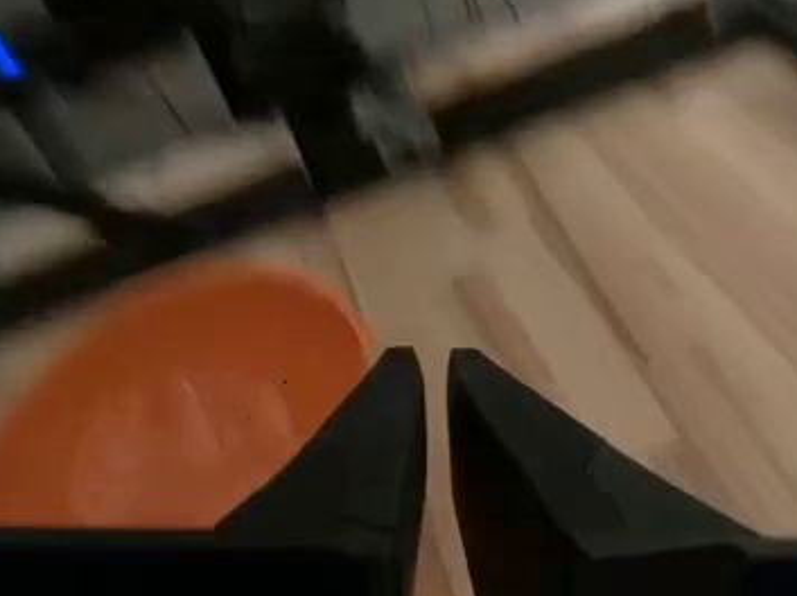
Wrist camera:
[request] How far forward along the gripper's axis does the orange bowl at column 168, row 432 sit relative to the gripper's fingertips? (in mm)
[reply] About 255 mm
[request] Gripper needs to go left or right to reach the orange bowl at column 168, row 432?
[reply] Left
